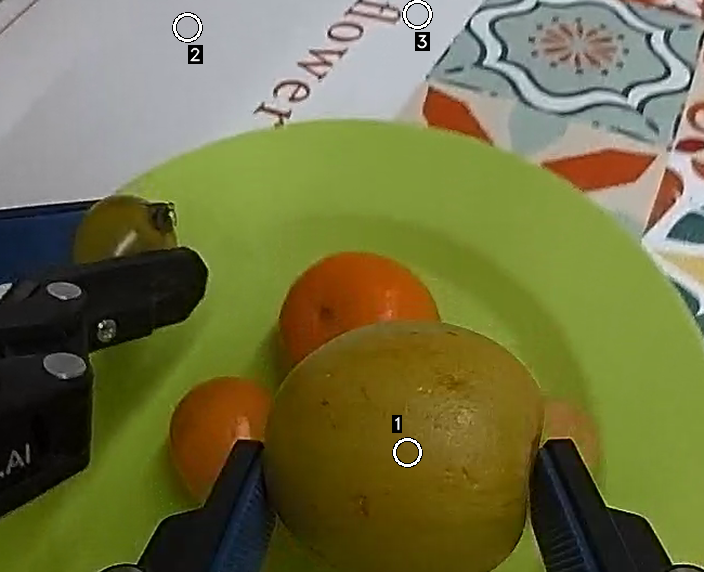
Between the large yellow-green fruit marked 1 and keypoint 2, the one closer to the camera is the large yellow-green fruit marked 1.
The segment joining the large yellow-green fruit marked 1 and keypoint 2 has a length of 267 mm.
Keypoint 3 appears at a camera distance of 277 mm.
